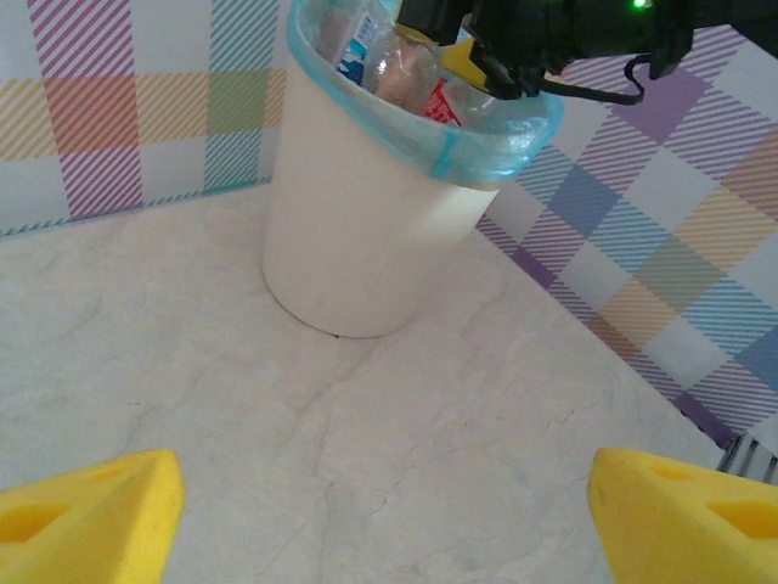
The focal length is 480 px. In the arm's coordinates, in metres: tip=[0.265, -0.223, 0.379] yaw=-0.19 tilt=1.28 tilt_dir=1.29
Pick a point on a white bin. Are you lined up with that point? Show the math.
White bin: pixel (362, 230)
Where the gripper would land, going straight down: below the picture
Gap right in the picture ≈ 0.036 m
Gap up in the picture ≈ 0.324 m
Picture right, in the arm's axes = (cos(yaw), sin(yaw)) = (cos(-0.19), sin(-0.19)) = (0.982, -0.189)
Picture up, in the arm's axes = (-sin(yaw), cos(yaw)) = (0.189, 0.982)
Move = gap right · picture right + gap up · picture up = 0.036 · (0.982, -0.189) + 0.324 · (0.189, 0.982) = (0.097, 0.311) m
New position = tip + move = (0.265, -0.223) + (0.097, 0.311) = (0.362, 0.088) m
Length of the move = √(0.097² + 0.311²) = 0.326 m
Lined up (within 0.02 m)? 0.326 ≥ 0.02, so no
